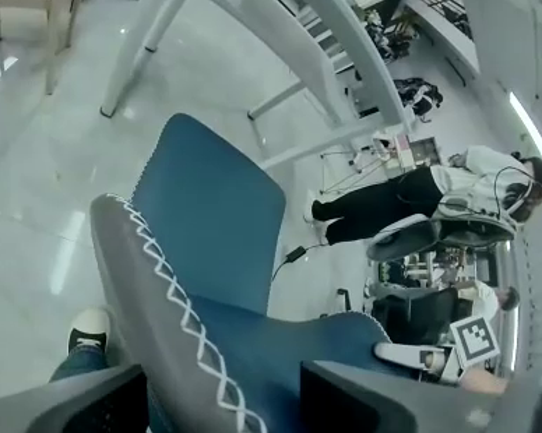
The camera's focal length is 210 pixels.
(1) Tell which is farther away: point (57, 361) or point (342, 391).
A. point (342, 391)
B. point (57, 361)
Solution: B
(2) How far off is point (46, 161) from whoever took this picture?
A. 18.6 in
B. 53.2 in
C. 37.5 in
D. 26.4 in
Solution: A
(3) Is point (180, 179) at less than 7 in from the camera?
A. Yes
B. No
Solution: B
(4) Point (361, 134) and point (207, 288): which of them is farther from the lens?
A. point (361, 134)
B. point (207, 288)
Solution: A
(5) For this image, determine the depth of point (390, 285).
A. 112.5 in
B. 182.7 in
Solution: A
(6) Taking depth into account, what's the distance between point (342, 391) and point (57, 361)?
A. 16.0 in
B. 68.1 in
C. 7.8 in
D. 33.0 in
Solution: D
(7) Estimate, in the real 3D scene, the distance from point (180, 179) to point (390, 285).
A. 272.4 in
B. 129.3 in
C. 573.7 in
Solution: B
